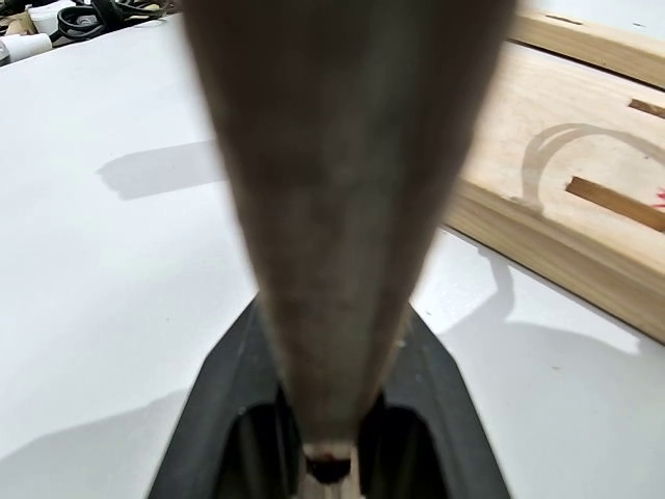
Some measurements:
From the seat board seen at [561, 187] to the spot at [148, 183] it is 20.2 centimetres.
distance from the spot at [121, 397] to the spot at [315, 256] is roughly 10.8 centimetres
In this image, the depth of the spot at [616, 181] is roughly 12.1 centimetres.
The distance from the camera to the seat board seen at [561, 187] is 12.5 centimetres.
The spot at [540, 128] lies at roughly 14.7 centimetres from the camera.
